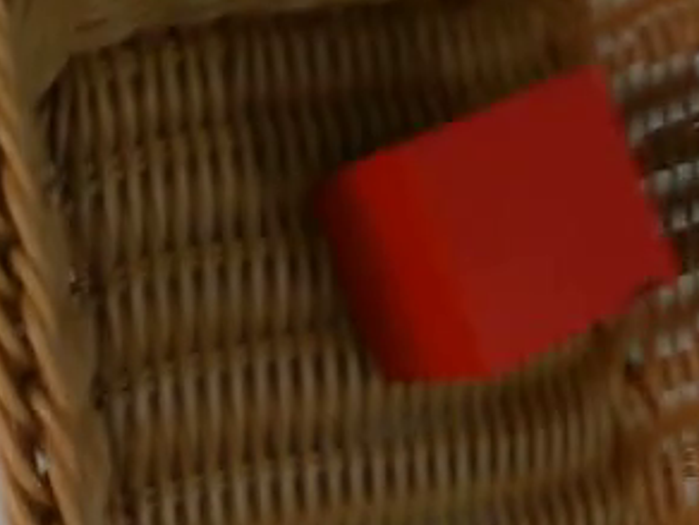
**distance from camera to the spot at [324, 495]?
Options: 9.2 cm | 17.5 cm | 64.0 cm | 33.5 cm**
33.5 cm

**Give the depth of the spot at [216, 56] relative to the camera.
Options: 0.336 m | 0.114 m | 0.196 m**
0.336 m

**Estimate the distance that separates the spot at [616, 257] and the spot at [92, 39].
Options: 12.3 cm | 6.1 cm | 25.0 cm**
12.3 cm

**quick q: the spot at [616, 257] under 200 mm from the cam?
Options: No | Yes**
No

